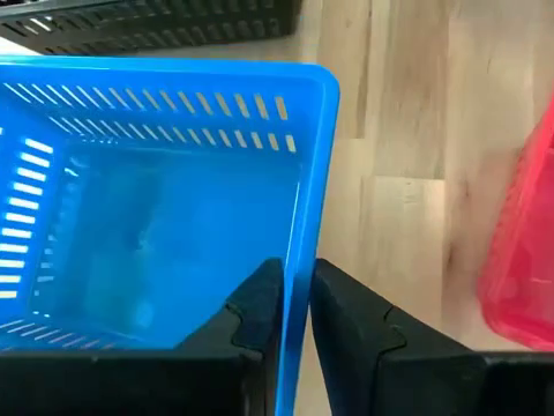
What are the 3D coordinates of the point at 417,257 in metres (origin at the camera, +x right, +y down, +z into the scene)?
(0.074, 0.026, 0.198)

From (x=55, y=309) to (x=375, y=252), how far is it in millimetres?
162

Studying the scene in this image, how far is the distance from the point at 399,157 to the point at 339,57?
0.233ft

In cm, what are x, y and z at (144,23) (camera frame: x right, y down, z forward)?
(-7.5, -10.4, 20.9)

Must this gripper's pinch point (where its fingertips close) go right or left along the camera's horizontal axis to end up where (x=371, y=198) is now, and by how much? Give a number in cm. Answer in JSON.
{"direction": "right", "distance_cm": 4.4}

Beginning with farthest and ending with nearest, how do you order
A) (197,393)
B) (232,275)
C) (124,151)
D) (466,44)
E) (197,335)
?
(466,44)
(124,151)
(232,275)
(197,335)
(197,393)

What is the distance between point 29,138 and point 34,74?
0.044 meters

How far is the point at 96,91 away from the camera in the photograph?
139mm

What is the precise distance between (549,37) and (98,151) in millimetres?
249

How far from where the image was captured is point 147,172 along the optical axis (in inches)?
6.99

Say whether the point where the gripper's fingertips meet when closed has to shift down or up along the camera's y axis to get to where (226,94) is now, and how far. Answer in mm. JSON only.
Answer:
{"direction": "up", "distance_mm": 59}

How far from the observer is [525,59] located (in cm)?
20.8

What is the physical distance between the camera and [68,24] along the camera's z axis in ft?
0.687

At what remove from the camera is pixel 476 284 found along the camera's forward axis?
19.2 centimetres

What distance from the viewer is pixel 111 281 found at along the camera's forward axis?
17.0 cm

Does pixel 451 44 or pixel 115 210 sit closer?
pixel 115 210

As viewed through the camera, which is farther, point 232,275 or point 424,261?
point 424,261

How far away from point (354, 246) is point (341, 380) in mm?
129

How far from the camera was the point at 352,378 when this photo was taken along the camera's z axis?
2.82 inches

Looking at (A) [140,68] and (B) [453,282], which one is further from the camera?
(B) [453,282]

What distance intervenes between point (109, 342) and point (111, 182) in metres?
0.074

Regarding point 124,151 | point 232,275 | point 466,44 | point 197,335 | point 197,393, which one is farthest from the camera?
point 466,44

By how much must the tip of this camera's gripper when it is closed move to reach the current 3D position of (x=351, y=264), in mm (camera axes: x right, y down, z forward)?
(33, 10, 93)

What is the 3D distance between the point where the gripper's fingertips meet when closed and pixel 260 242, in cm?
5.5

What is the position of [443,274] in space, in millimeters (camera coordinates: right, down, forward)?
(86, 35, 195)

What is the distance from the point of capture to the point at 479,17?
216 mm

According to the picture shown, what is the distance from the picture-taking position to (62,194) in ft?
0.597
